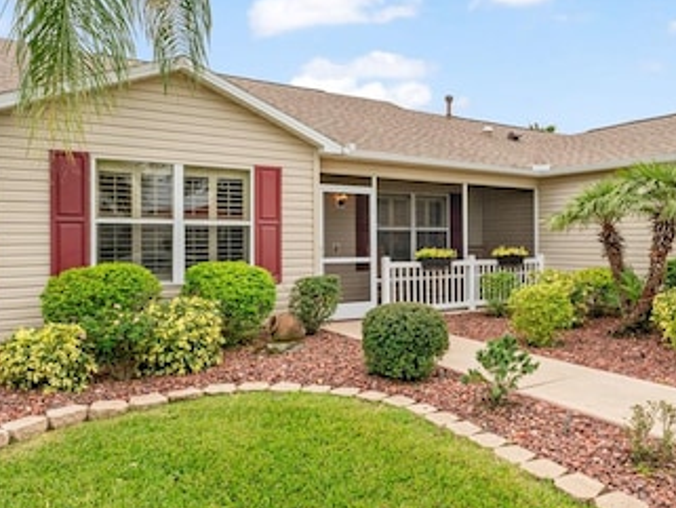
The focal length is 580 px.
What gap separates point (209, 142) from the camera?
355 inches

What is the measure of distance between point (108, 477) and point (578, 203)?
678 centimetres

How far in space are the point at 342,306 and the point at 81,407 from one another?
5.62m

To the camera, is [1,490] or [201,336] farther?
[201,336]

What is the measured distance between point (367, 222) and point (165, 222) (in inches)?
167

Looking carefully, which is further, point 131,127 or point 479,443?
point 131,127

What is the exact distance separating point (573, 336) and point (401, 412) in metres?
4.35

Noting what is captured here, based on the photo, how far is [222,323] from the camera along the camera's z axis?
772 centimetres

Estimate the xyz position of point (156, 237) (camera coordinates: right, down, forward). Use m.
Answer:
(-2.43, -0.22, 8.78)

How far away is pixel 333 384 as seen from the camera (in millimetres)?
6168

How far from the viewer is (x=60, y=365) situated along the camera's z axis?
20.4 ft

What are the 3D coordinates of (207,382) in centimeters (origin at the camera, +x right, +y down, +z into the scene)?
(-130, 136, 638)

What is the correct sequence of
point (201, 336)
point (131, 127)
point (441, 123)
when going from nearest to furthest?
1. point (201, 336)
2. point (131, 127)
3. point (441, 123)

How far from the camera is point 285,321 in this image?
8.66m

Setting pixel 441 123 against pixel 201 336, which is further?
pixel 441 123

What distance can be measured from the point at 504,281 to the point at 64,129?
23.3 ft

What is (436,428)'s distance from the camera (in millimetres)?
4649

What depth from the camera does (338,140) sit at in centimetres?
1062

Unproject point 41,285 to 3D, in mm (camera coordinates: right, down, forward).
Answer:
(-3613, 423, 8123)

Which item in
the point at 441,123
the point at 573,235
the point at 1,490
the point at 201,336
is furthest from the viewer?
the point at 441,123

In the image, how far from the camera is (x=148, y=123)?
868cm

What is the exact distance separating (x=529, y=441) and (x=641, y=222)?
7614mm

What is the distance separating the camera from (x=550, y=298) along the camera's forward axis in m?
7.70
